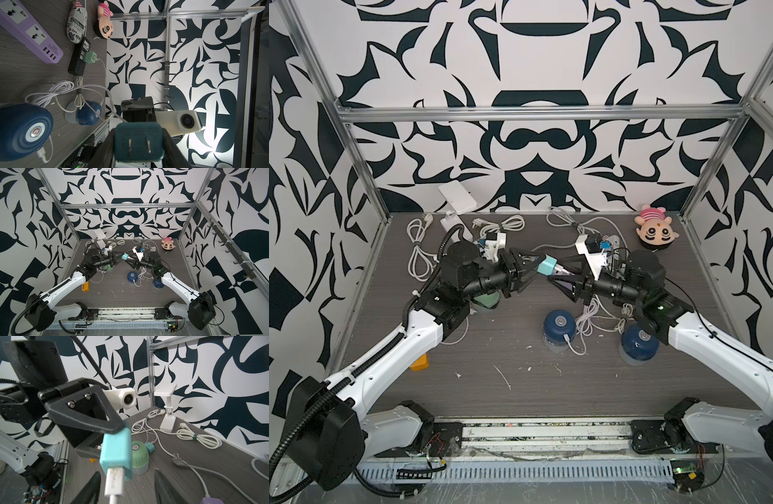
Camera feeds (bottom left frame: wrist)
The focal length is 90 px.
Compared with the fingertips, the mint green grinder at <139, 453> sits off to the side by 3cm to the right.
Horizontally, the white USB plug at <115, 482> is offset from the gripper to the left.
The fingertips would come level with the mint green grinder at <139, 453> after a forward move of 18cm.
